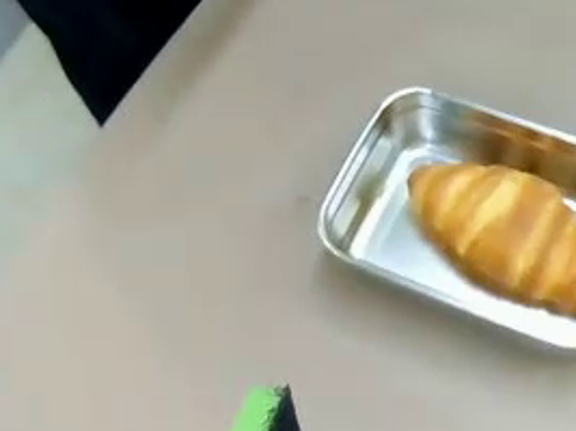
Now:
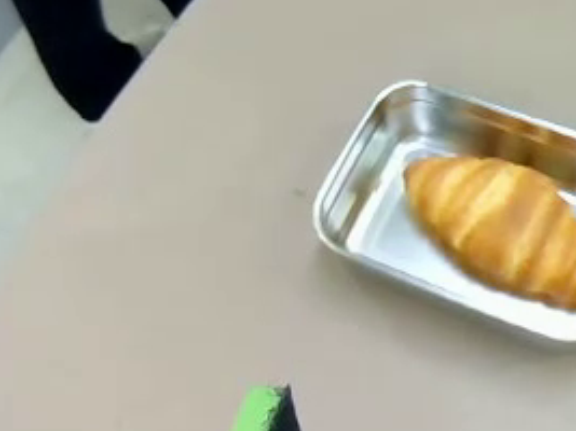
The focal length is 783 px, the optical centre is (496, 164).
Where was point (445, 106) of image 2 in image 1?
[450, 113]
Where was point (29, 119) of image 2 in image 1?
[31, 125]
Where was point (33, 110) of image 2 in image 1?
[35, 116]
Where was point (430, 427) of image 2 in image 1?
out of view
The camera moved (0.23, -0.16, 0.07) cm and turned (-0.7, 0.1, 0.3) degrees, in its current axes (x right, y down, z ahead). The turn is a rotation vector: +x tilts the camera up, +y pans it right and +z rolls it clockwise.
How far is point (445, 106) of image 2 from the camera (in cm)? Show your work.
Match in image 1: (450, 113)
Lens distortion: small
With the camera's turn undone = (450, 113) rotated by (0.7, -0.1, -0.3) degrees = (448, 104)
Shift in x = 448 − 445 = 3 px, too small to triangulate
Depth by eye ≈ 49.8 cm
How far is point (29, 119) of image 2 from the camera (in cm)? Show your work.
Match in image 1: (31, 125)
Lens distortion: too large to triangulate
Depth by eye ≈ 158.6 cm
